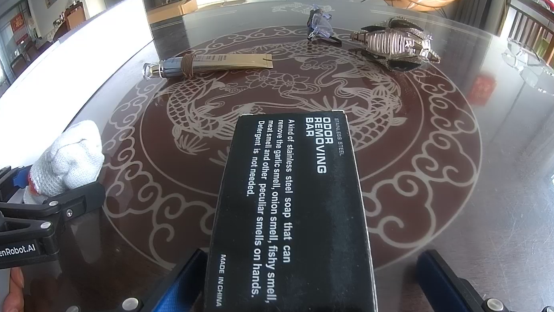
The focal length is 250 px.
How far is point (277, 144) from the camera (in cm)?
12.5
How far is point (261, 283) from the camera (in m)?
0.082
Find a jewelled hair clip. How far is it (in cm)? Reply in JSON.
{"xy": [395, 42], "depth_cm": 21.2}
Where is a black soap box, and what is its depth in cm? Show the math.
Location: (293, 222)
Edge pixels: (213, 223), (365, 217)
Span in pixels = √((365 − 213)² + (223 − 217)²) = 152 px
Physical span ≈ 6.4 cm
Distance = focal length × physical span / span in pixels = 250 × 6.4 / 152 = 10.5 cm
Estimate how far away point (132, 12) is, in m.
0.239
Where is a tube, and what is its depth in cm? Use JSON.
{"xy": [207, 64], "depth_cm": 21.8}
